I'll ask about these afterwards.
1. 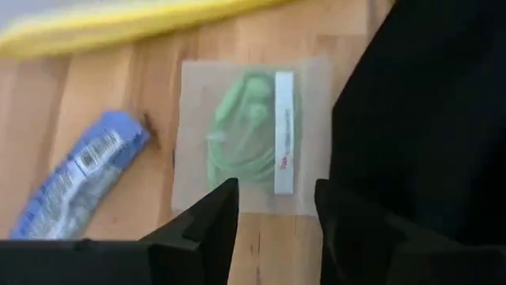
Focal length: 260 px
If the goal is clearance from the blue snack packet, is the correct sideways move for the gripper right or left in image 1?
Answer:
Right
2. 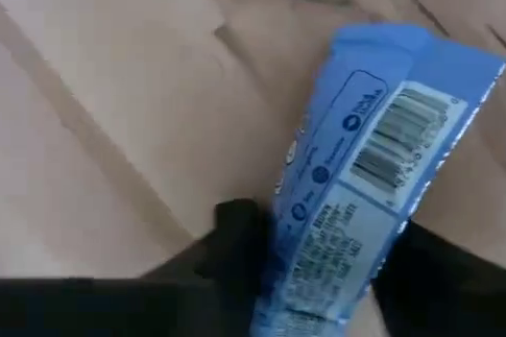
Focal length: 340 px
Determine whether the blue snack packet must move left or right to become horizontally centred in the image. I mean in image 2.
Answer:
Left
